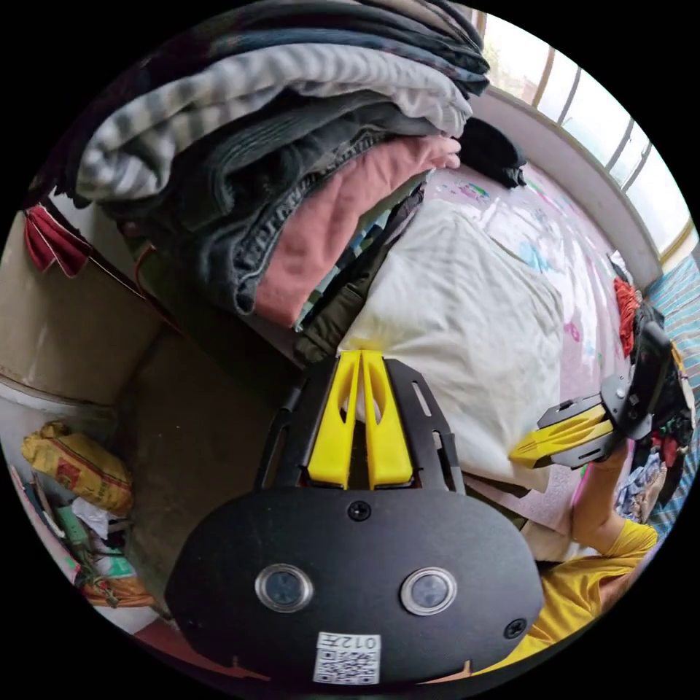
In the actual world, the spot at pixel column 314, row 173 is how far from the spot at pixel column 266, row 267 in cm? Answer: 9.1 centimeters or so.
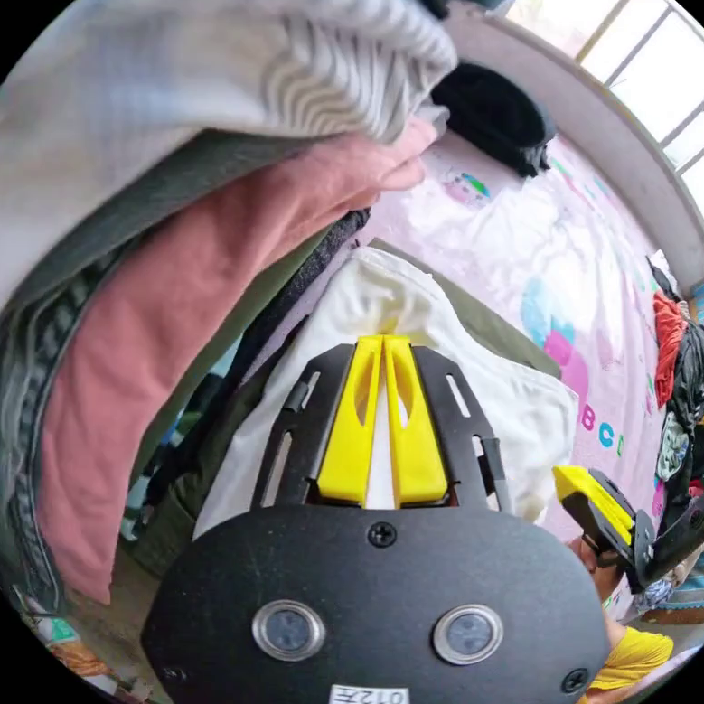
In the actual world, the spot at pixel column 160, row 469 is how far from the spot at pixel column 534, row 137 in cm? Answer: 103.1 centimeters or so.
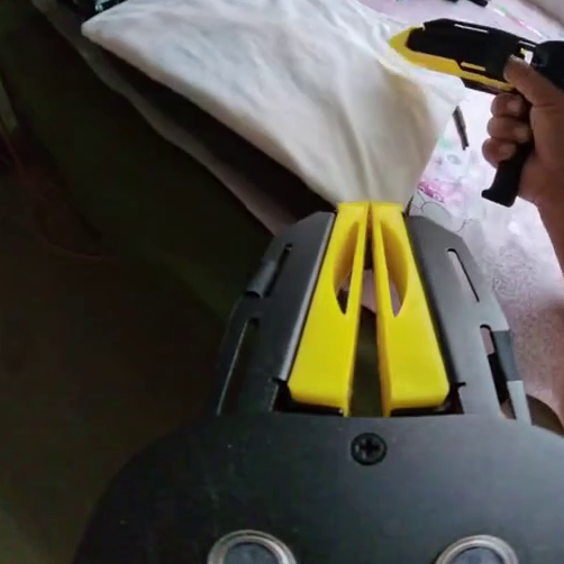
In the actual world, the spot at pixel column 437, row 430 is how far from the spot at pixel column 525, row 155 in cm? Answer: 22.9 centimeters or so.
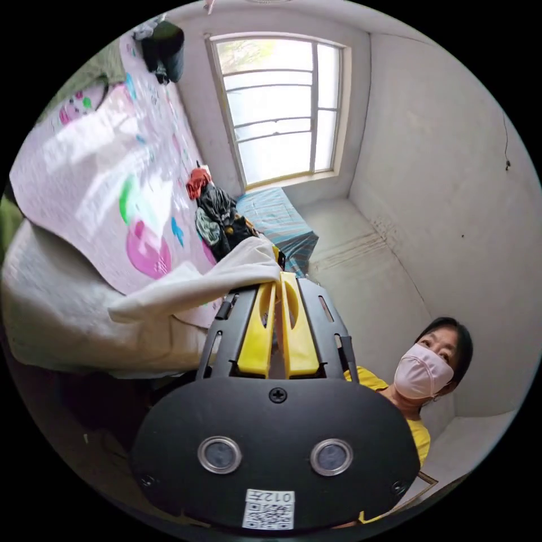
In the actual world, the spot at pixel column 257, row 142 is how far from the spot at pixel column 372, row 244 in cm? Answer: 301.2 centimeters or so.
